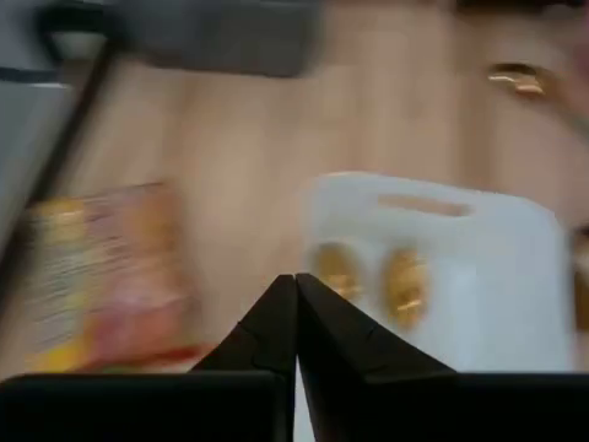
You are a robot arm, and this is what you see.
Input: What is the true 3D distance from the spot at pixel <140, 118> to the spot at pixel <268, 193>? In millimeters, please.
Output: Roughly 144 mm in a straight line.
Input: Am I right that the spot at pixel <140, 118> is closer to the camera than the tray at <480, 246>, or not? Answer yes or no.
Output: no
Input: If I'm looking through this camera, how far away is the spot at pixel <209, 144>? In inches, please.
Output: About 13.5 in.
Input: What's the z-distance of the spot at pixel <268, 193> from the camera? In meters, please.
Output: Somewhere near 0.323 m.
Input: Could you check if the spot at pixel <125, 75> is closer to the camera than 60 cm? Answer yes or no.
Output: yes
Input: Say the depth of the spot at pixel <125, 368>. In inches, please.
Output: 9.8 in from the camera.
